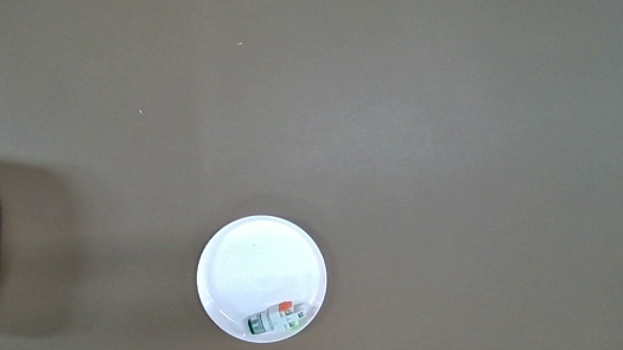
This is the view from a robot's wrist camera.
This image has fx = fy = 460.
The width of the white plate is 18.3 cm.
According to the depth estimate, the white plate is 66.4 cm from the camera.
